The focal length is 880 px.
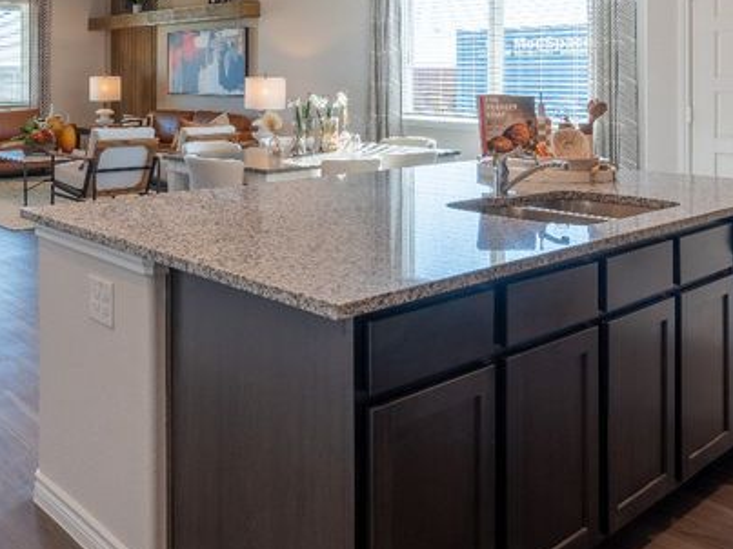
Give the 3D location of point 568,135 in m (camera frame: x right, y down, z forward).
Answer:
(0.66, -0.49, 3.21)

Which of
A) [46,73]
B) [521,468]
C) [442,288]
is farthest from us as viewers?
[46,73]

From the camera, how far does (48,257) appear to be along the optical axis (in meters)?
2.24

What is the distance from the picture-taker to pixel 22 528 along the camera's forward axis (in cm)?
230

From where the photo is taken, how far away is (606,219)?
8.81 feet

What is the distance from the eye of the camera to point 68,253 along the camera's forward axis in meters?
2.16

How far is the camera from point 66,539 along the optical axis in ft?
7.45

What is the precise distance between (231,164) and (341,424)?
12.1 ft

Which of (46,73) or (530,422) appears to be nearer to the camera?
(530,422)

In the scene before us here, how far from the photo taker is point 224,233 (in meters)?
2.04

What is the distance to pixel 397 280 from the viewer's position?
1643 mm

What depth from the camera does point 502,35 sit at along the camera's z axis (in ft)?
24.2

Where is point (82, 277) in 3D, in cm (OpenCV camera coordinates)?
(-71, 1, 212)

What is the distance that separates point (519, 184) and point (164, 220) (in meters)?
1.36

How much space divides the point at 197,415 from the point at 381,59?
646 cm

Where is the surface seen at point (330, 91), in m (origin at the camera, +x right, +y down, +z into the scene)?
(-0.39, -1.80, 8.63)

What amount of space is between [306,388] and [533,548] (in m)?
0.74

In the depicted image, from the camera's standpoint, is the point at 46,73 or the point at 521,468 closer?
the point at 521,468

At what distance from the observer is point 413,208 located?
2.60 metres

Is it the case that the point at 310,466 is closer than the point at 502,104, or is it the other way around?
the point at 310,466

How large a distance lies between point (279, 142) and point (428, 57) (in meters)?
2.45

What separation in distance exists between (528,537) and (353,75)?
6.79m

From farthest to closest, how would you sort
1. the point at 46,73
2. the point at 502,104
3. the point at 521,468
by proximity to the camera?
the point at 46,73, the point at 502,104, the point at 521,468
